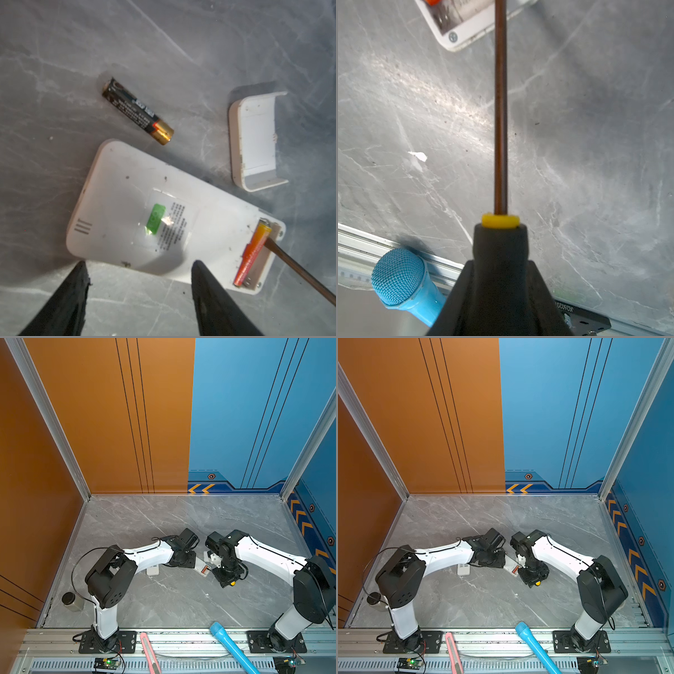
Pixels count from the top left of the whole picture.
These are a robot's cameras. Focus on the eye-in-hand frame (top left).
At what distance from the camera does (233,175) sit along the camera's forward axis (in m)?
0.135

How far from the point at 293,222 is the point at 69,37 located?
0.636 ft

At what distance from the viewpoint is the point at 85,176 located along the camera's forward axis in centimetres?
9.9

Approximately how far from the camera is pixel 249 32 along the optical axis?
0.125m

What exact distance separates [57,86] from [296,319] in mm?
250

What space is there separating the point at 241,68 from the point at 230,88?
0.55 inches

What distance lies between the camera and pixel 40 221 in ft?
0.306

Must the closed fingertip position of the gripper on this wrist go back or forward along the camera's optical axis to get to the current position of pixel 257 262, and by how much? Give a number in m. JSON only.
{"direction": "forward", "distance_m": 0.044}

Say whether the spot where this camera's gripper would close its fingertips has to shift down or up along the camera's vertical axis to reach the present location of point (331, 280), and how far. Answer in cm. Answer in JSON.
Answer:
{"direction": "down", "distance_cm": 4.5}

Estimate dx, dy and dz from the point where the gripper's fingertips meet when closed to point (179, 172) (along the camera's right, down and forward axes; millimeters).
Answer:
(20, -47, 8)

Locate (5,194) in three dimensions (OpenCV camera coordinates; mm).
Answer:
(-83, 13, 85)

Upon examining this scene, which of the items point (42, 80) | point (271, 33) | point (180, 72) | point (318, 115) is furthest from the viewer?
point (318, 115)

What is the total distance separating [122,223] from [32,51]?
9.0cm

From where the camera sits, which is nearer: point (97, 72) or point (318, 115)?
point (97, 72)

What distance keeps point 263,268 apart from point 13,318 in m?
0.155

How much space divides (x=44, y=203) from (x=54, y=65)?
0.067 metres

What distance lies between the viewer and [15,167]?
8.5 cm

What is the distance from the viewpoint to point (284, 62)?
13.9cm

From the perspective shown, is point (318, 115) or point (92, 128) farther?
point (318, 115)

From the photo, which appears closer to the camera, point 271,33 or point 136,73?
point 136,73

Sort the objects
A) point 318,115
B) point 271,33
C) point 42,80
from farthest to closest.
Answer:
1. point 318,115
2. point 271,33
3. point 42,80

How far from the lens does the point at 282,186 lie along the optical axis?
0.155 metres

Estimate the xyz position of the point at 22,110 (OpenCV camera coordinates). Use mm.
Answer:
(-72, -27, 83)

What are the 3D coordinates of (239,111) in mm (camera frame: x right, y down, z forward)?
(42, -32, 121)

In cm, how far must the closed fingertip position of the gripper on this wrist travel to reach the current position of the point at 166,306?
5.6

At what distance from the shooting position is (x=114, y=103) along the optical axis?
0.093 m

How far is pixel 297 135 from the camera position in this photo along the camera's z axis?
0.153 meters
